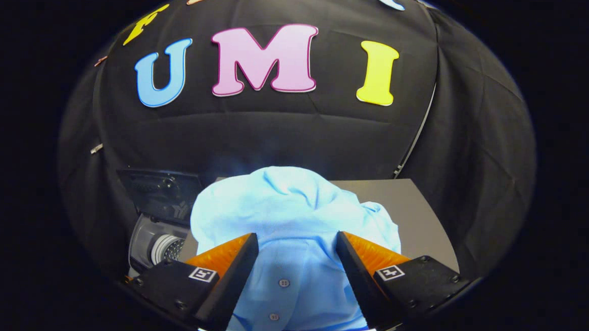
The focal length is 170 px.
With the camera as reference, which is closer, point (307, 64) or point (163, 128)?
point (307, 64)

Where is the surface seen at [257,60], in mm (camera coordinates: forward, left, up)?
(421, 121, 386)

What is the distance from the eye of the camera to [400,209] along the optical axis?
0.206m

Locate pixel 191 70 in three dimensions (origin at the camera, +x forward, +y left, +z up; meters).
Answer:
(0.399, 0.363, 0.382)

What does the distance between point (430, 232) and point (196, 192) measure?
435mm

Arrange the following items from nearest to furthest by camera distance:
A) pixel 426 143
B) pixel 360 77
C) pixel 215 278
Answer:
pixel 215 278
pixel 360 77
pixel 426 143

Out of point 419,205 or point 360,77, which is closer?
point 419,205

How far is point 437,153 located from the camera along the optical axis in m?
0.514

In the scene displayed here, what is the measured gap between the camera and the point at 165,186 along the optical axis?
29.9 cm

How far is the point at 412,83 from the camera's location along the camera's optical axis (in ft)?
1.468

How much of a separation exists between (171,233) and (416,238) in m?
0.629

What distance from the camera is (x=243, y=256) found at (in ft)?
0.327

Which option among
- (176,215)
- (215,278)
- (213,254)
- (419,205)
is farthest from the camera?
(176,215)

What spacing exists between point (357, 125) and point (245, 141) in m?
0.430

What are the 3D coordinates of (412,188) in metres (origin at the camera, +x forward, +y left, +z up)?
(0.246, -0.216, -0.048)

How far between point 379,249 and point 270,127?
1.796 ft

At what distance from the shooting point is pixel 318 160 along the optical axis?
0.671 metres

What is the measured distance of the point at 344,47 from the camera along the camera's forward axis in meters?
0.393

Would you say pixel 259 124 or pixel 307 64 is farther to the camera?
pixel 259 124

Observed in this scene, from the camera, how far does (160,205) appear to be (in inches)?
13.48

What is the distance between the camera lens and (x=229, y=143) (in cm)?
59.3

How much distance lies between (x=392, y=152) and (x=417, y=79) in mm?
406

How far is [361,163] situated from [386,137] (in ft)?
0.575
